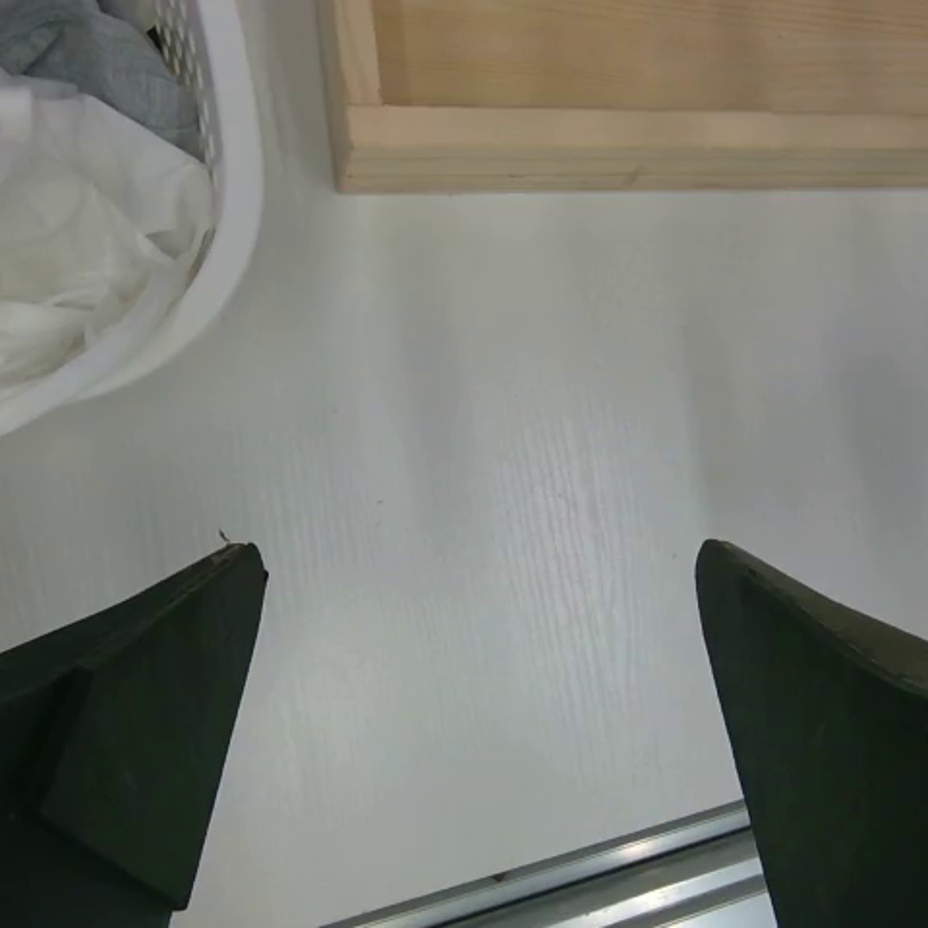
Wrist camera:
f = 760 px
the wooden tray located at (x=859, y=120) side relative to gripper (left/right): Right.
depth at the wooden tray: 33.0 cm.
